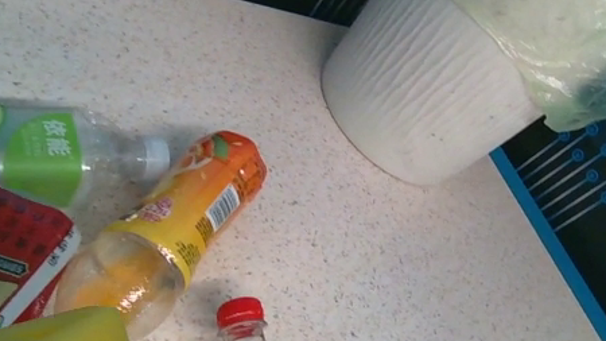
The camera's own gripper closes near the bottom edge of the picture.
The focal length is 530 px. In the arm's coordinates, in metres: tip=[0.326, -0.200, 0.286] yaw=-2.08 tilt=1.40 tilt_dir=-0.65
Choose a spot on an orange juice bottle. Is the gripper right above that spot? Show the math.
Orange juice bottle: at (138, 267)
Spot straight below the gripper: below the picture
Gap right in the picture ≈ -0.016 m
Gap up in the picture ≈ 0.137 m
Picture right, in the arm's axes = (cos(yaw), sin(yaw)) = (cos(-2.08), sin(-2.08)) = (-0.487, -0.873)
Picture up, in the arm's axes = (-sin(yaw), cos(yaw)) = (0.873, -0.487)
Move = gap right · picture right + gap up · picture up = -0.016 · (-0.487, -0.873) + 0.137 · (0.873, -0.487) = (0.127, -0.053) m
Target = tip + move = (0.326, -0.200) + (0.127, -0.053) = (0.453, -0.253) m
Distance to move = √(0.127² + (-0.053)²) = 0.138 m
Lined up (within 0.02 m)? 0.138 ≥ 0.02, so no
